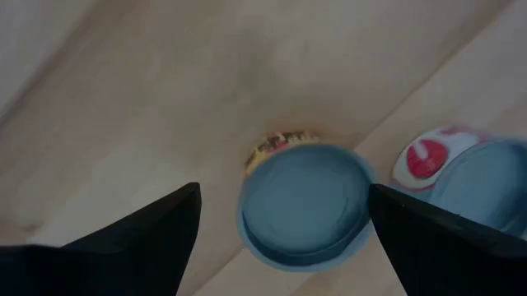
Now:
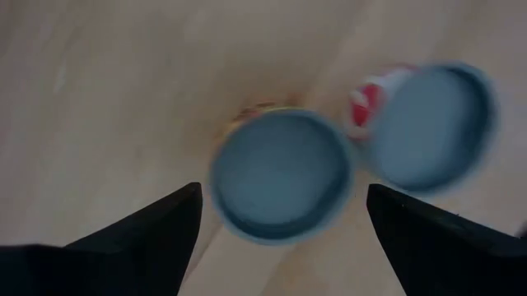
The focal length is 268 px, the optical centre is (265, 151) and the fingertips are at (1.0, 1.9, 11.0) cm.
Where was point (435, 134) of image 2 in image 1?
[483, 200]
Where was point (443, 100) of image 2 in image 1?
[498, 171]
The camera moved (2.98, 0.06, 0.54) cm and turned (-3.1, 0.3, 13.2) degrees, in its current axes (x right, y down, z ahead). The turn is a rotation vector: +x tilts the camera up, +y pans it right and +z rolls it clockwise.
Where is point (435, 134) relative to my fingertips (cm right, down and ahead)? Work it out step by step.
Match in image 1: (483, 200)
Lens distortion: small
Without the rotation = (483, 200) rotated by (3.1, -0.3, -13.2) degrees = (484, 135)
Disparity in x = 484 − 435 = 49 px
Pixels from centre = 484 − 265 = 219 px
Depth = (focal length × move right − pixels from centre × move ahead) / disparity = (268 × 2.98 − 219 × 0.54) / 49 = (798.64 − 118.26) / 49 = 680.38 / 49 = 13.9 cm
Right of the camera = (x − centre x) × depth / focal length = (435 − 265) × 13.9 / 268 = 8.8 cm
Down from the camera = (y − centre y) × depth / focal length = (134 − 151) × 13.9 / 268 = -0.9 cm
Offset = (right, down, depth) − fingertips = (8.8, -0.9, 13.9) − (1.0, 1.9, 11.0) = (7.8, -2.8, 2.9) cm
Would closing now pinch that exact spot? no
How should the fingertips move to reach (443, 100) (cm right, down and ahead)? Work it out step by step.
Match in image 1: (498, 171)
Lens distortion: small
Without the rotation = (498, 171) rotated by (3.1, -0.3, -13.2) degrees = (493, 103)
Disparity in x = 493 − 443 = 50 px
Pixels from centre = 493 − 265 = 228 px
Depth = (focal length × move right − pixels from centre × move ahead) / disparity = (268 × 2.98 − 228 × 0.54) / 50 = (798.64 − 123.12) / 50 = 675.52 / 50 = 13.5 cm
Right of the camera = (x − centre x) × depth / focal length = (443 − 265) × 13.5 / 268 = 9.0 cm
Down from the camera = (y − centre y) × depth / focal length = (100 − 151) × 13.5 / 268 = -2.6 cm
Offset = (right, down, depth) − fingertips = (9.0, -2.6, 13.5) − (1.0, 1.9, 11.0) = (8.0, -4.5, 2.5) cm
Would closing now pinch that exact spot? no
